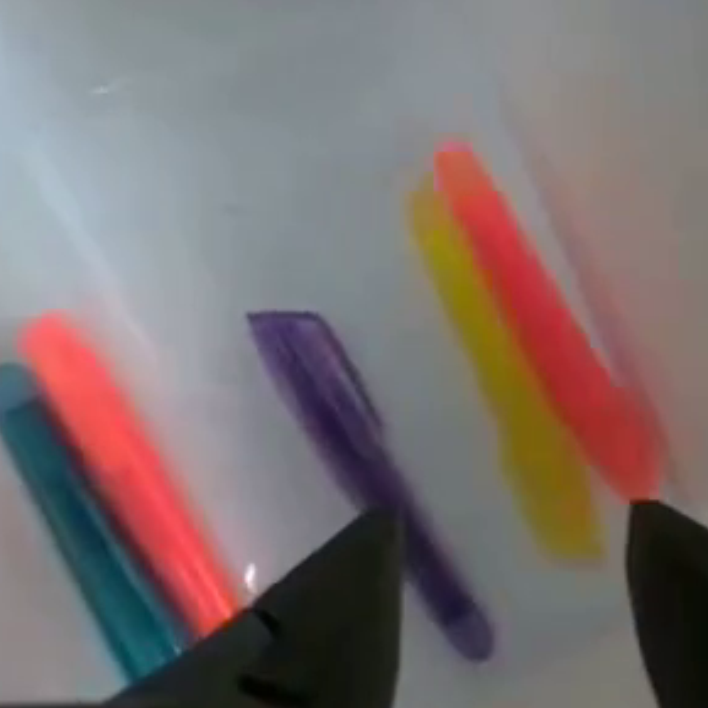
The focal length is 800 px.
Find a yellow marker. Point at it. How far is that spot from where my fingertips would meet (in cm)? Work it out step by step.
Where the fingertips would meet: pixel (523, 534), depth ≈ 10.9 cm
Yellow marker: pixel (545, 469), depth ≈ 17.6 cm
Forward = object depth − fingertip depth = 17.6 − 10.9 = 6.7 cm
Right of the fingertips ≈ 1.1 cm
Down from the fingertips ≈ -0.3 cm
Straight-line distance = √(forward² + right² + down²) = √(6.7² + 1.1² + (-0.3)²) = 6.8 cm
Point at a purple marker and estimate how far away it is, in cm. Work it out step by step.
Position in the image: (312, 368)
Edge pixels: (279, 312), (477, 659)
Apparent span = √((477 − 279)² + (659 − 312)²) = 400 px
Physical span ≈ 8.7 cm
Distance from the camera = focal length × physical span / apparent span = 800 × 8.7 / 400 = 17.4 cm
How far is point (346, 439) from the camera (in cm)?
17.0
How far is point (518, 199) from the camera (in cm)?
17.4
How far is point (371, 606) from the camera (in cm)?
8.0
